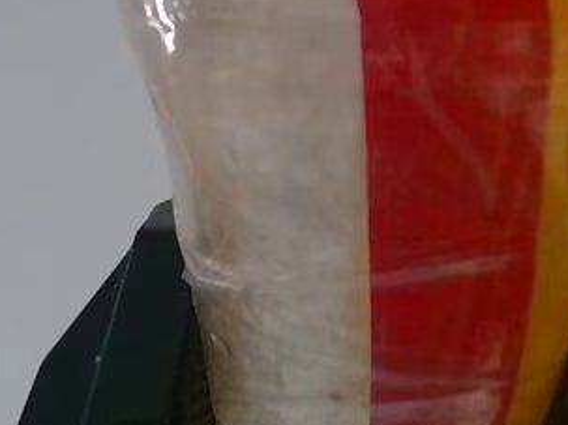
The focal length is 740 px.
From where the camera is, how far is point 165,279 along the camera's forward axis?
0.231ft

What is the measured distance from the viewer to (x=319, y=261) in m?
0.064

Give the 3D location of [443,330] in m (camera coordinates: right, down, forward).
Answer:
(0.014, 0.010, 0.065)

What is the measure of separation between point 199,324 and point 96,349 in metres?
0.010

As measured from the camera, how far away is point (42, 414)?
2.46 inches

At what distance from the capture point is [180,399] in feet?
0.205

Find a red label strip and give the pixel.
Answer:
(422,118)

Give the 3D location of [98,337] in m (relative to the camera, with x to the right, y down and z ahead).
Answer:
(-0.016, 0.011, 0.066)

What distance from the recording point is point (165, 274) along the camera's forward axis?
0.071 meters

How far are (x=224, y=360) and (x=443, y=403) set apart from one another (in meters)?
0.021

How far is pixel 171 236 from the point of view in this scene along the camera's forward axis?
0.074m

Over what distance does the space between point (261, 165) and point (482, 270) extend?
0.066 ft

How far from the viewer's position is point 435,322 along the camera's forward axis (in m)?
0.064

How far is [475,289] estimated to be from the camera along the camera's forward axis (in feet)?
0.205
